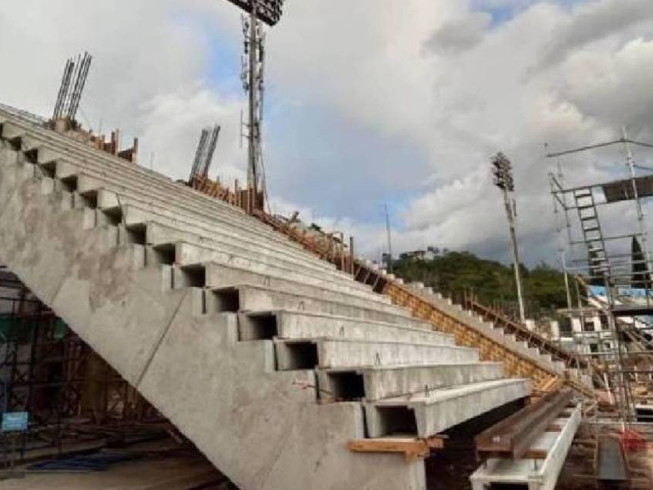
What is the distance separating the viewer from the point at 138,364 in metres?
7.07

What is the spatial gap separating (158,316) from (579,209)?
9376 mm

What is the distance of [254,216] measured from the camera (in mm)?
22655

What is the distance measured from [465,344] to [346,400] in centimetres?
1219

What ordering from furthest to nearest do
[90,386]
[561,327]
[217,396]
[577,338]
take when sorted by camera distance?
1. [561,327]
2. [90,386]
3. [577,338]
4. [217,396]

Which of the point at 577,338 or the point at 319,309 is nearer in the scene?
the point at 319,309

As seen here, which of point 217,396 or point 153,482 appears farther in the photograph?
point 153,482

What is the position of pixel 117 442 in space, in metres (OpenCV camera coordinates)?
(-4.44, 4.23, 12.84)

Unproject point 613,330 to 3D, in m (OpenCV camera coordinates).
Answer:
(5.81, 1.74, 10.94)

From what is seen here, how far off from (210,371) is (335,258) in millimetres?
14448

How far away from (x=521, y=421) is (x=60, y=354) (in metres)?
14.1

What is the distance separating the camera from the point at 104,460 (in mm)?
10429

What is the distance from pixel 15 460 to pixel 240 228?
20.8 ft

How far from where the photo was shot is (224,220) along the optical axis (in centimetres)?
1422

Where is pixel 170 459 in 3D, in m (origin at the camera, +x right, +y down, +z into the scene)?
(-2.67, 3.71, 10.28)

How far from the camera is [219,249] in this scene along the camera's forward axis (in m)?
8.67

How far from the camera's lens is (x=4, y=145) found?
980 cm

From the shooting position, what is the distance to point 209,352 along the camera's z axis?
6435 millimetres

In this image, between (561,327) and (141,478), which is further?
(561,327)

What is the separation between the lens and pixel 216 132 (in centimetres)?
3100

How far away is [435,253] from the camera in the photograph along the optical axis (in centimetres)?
7887

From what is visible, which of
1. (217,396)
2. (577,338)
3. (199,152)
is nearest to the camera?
(217,396)

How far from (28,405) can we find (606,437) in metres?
12.4
